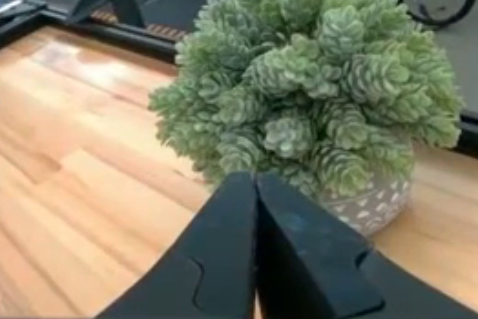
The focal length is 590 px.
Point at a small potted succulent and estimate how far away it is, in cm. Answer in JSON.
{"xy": [309, 92], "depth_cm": 26.2}
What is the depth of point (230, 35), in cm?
29.5
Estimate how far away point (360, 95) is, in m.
0.26
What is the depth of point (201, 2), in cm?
311.1
